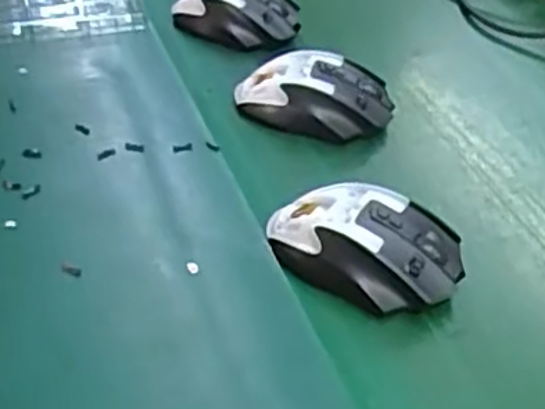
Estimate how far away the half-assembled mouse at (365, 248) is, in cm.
49.1
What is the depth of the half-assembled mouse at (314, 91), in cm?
62.6
